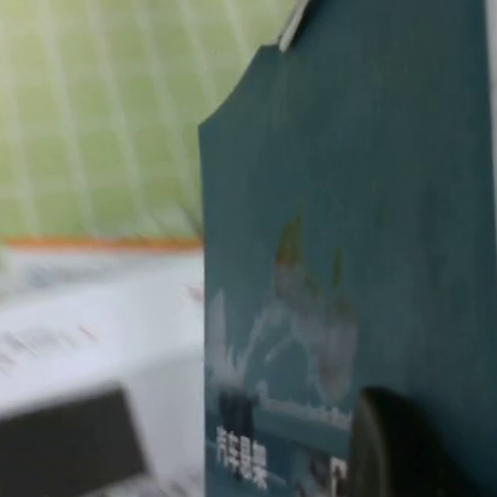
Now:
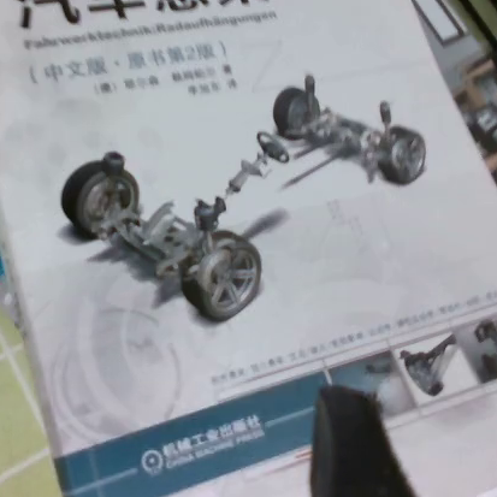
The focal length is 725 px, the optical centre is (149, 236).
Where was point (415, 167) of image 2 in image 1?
out of view
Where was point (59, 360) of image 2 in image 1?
out of view
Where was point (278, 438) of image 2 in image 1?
out of view
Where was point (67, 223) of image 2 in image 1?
out of view
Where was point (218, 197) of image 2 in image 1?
out of view
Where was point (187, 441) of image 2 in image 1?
out of view
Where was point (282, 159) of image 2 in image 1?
out of view
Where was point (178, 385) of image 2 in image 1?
out of view
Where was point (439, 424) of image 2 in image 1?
out of view
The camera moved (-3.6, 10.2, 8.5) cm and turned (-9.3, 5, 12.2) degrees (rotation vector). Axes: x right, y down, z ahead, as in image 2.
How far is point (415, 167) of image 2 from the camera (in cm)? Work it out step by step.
In image 1: out of view, so can't triangulate
Depth by eye: about 28.3 cm
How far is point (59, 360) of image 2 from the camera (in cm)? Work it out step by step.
In image 1: out of view, so can't triangulate
Depth by eye: about 22.4 cm
